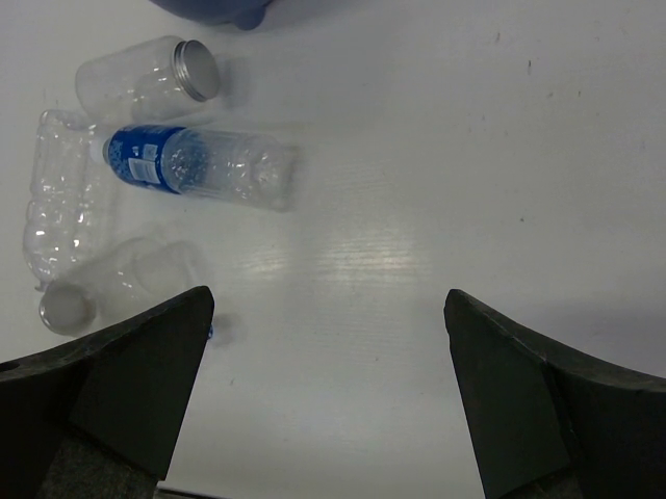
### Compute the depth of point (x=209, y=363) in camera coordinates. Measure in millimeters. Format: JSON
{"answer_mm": 398}

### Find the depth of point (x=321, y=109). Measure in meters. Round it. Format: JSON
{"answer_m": 0.38}

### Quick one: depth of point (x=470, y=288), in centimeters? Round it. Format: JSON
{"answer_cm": 32}

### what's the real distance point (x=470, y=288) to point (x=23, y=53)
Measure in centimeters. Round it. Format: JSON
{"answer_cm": 62}

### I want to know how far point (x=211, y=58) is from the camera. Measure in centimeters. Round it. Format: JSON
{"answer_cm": 40}

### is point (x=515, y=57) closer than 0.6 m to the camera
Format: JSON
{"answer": true}

